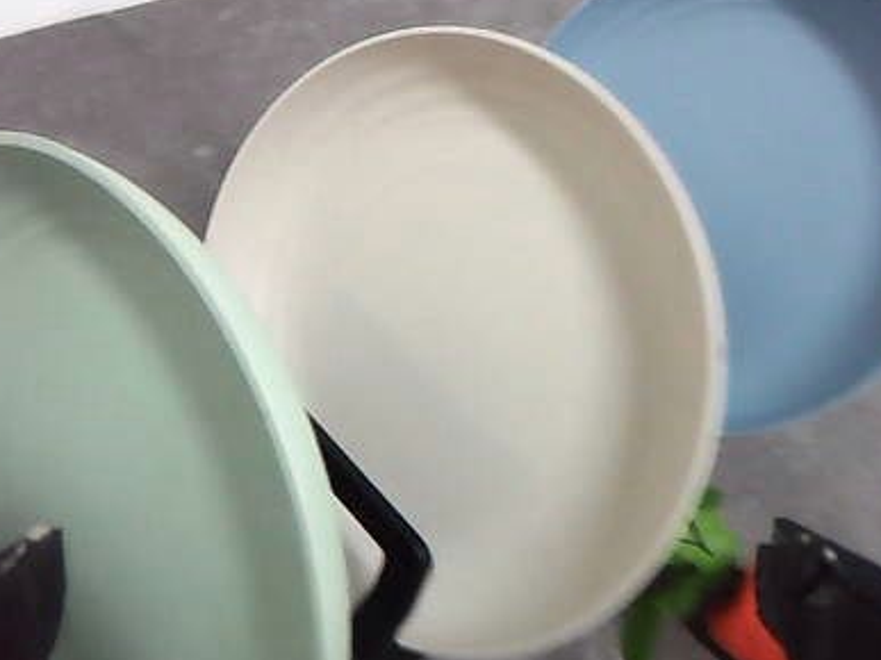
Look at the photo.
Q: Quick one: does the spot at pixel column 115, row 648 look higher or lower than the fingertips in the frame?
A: lower
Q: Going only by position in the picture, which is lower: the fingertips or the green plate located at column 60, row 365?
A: the fingertips
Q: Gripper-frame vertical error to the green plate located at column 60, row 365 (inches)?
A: 1.4 in down
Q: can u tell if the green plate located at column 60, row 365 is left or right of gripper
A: left
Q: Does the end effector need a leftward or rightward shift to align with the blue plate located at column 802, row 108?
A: right
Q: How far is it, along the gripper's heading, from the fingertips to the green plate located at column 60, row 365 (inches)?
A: 6.3 in
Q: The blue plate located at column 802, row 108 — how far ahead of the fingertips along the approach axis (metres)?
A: 0.319 m
